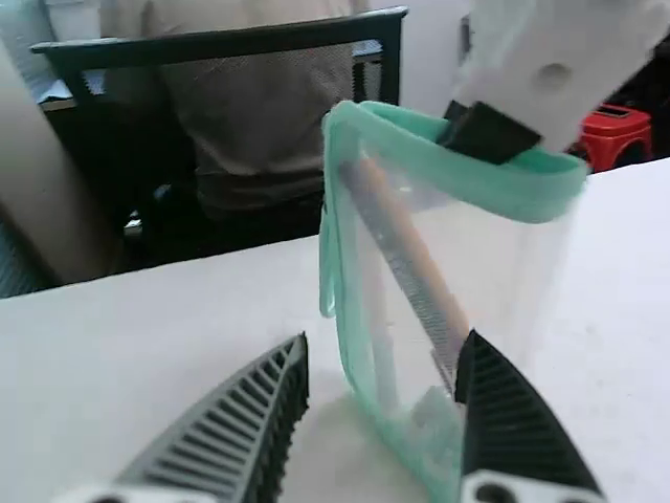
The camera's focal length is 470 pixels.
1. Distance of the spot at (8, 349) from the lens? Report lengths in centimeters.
48.0 cm.
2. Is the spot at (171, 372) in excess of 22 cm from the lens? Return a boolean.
True
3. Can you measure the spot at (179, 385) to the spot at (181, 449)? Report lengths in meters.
0.329 m.
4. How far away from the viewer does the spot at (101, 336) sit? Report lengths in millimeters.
468 mm.
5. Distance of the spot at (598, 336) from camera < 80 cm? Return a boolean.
True
